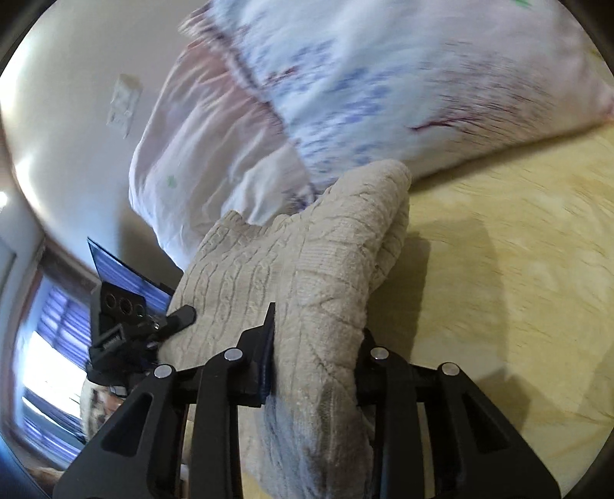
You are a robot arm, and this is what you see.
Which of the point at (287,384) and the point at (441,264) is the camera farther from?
It's the point at (441,264).
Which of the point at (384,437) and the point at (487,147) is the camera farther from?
It's the point at (487,147).
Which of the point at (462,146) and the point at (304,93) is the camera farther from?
It's the point at (304,93).
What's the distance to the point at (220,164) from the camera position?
It's about 0.321 m away.
